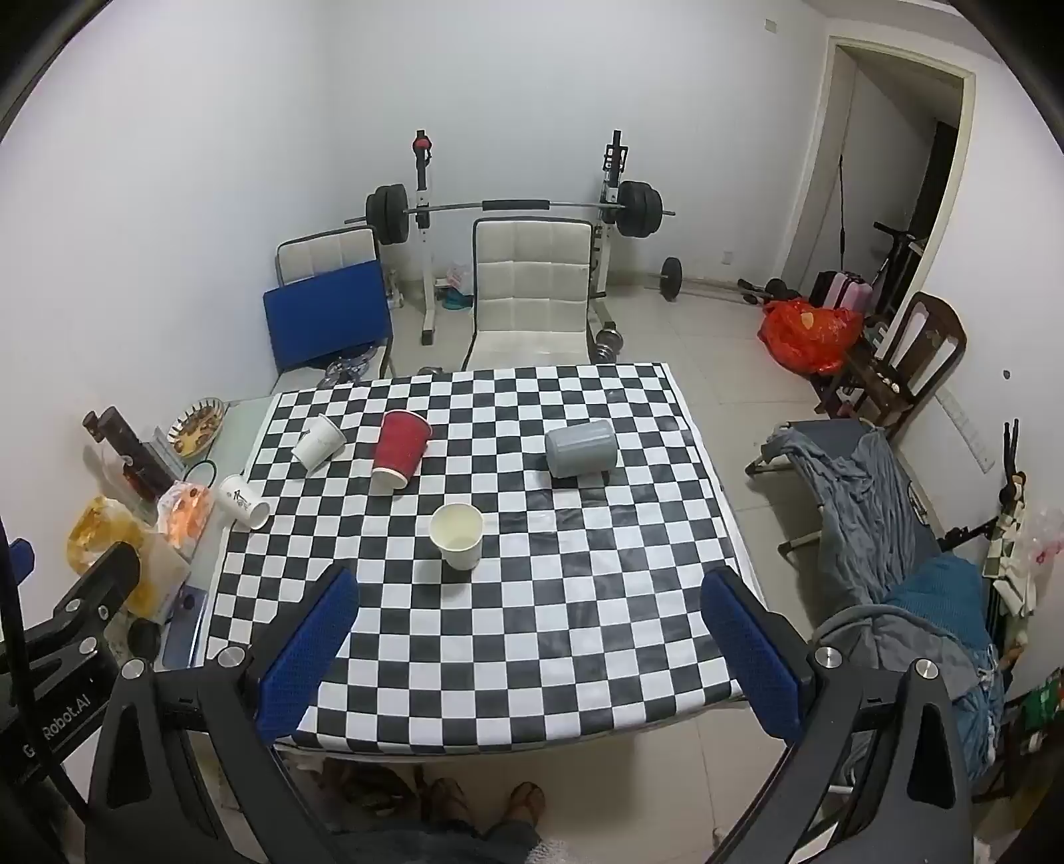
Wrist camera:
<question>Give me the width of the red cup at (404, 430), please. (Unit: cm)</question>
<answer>I'd estimate 8cm.</answer>
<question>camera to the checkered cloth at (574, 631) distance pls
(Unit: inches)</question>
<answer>Roughly 21in from the viewpoint.</answer>
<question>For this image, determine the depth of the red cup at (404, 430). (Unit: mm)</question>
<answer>Somewhere near 670mm.</answer>
